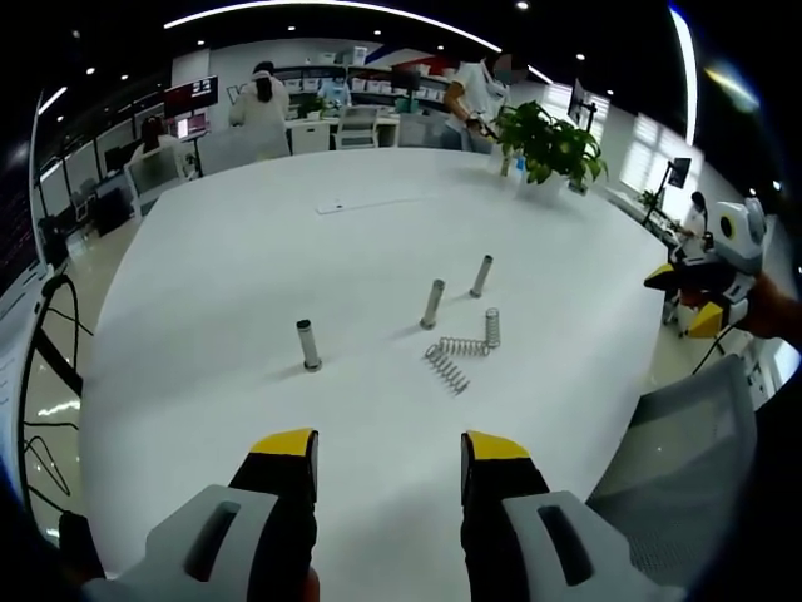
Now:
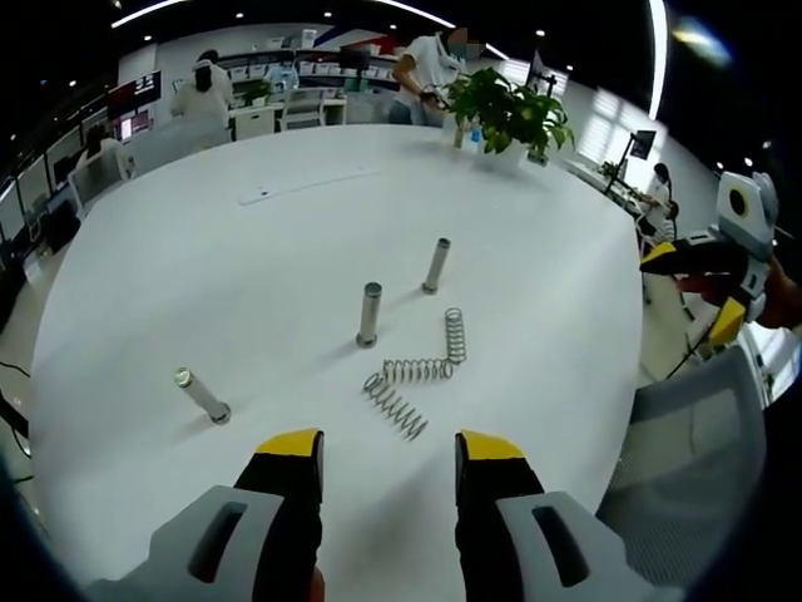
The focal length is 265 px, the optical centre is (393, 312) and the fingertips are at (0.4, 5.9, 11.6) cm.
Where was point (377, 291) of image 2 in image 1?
[442, 286]
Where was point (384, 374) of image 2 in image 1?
[440, 346]
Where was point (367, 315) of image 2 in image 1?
[432, 304]
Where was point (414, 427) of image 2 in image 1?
[460, 384]
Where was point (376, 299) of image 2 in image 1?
[441, 291]
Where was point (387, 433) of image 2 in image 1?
[440, 388]
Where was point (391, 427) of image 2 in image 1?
[443, 383]
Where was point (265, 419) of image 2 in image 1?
[349, 371]
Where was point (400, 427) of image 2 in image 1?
[449, 384]
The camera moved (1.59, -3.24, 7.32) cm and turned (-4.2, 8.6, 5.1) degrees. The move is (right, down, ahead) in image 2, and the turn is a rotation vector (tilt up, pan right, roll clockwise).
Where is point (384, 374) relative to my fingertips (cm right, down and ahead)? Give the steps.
In image 1: (440, 346)
Lens distortion: small
Without the rotation = (440, 346) rotated by (4.2, -8.6, -5.1) degrees = (402, 324)
Disparity in y = 324 - 374 = -50 px
Pixels from centre = 324 - 312 = 12 px
Depth = (focal length · move down - pixels from centre · move ahead) / disparity = (265 · (-3.24) - 12 · 7.32) / (-50) = (-858.6 - 87.84) / (-50) = -946.44 / (-50) = 18.9 cm
Right of the camera = (x - centre x) · depth / focal length = (384 - 393) · 18.9 / 265 = -0.6 cm
Down from the camera = (y - centre y) · depth / focal length = (374 - 312) · 18.9 / 265 = 4.4 cm
Offset = (right, down, depth) - fingertips = (-0.6, 4.4, 18.9) - (0.4, 5.9, 11.6) = (-1.0, -1.5, 7.3) cm
Between the fingers? no
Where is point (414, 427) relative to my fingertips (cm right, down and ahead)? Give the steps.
In image 1: (460, 384)
Lens distortion: small
Without the rotation = (460, 384) rotated by (4.2, -8.6, -5.1) degrees = (423, 358)
Disparity in y = 358 - 427 = -69 px
Pixels from centre = 358 - 312 = 46 px
Depth = (focal length · move down - pixels from centre · move ahead) / disparity = (265 · (-3.24) - 46 · 7.32) / (-69) = (-858.6 - 336.72) / (-69) = -1195.32 / (-69) = 17.3 cm
Right of the camera ≈ 1.4 cm
Down from the camera ≈ 8.0 cm
Offset = (right, down, depth) - fingertips = (1.4, 8.0, 17.3) - (0.4, 5.9, 11.6) = (1.0, 2.1, 5.7) cm
Between the fingers? no
